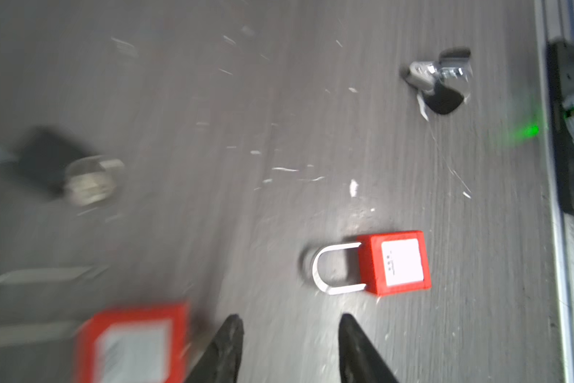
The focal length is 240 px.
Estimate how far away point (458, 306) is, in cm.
19.8
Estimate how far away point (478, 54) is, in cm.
26.3
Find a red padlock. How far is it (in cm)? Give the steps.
Location: (393, 263)
Opposite edges: (312, 274), (426, 258)
Size in pixels = sqrt((426 - 312)^2 + (274 - 258)^2) = 115 px
Actual size: about 8.2 cm
Distance = focal length * actual size / size in pixels = 240 * 8.2 / 115 = 17.1 cm
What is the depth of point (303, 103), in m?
0.195
